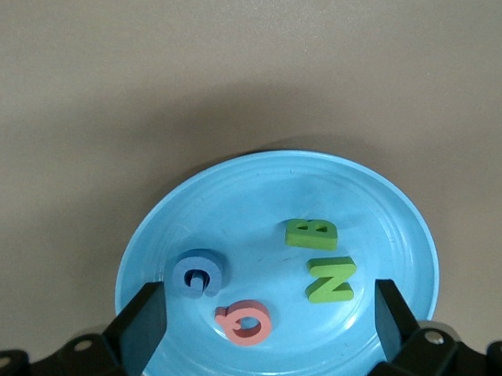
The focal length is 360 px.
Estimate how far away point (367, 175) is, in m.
0.199
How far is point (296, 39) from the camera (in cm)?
19.8
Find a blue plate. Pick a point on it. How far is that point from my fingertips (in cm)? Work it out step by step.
Where the fingertips would meet: at (269, 287), depth ≈ 16.4 cm
Blue plate: at (231, 210), depth ≈ 21.8 cm
Ahead = object depth − fingertip depth = 21.8 − 16.4 = 5.4 cm
Right of the fingertips ≈ -2.7 cm
Down from the fingertips ≈ -2.7 cm
Straight-line distance = √(ahead² + right² + down²) = √(5.4² + (-2.7)² + (-2.7)²) = 6.6 cm
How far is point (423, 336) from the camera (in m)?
0.104
